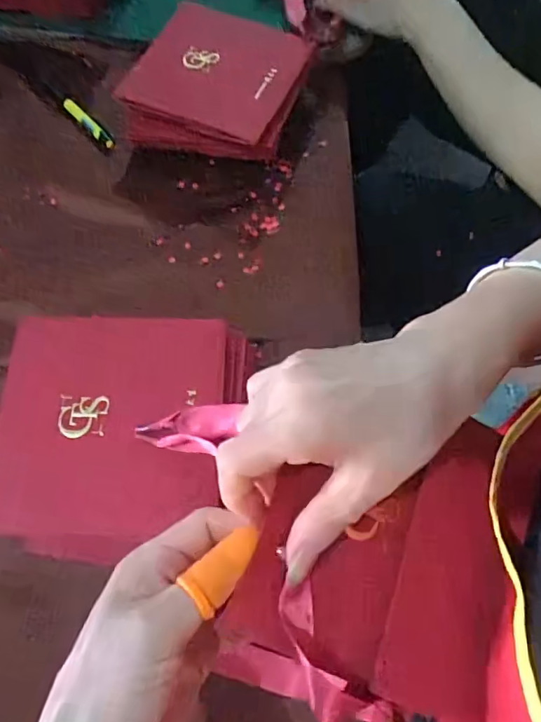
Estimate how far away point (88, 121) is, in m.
0.489
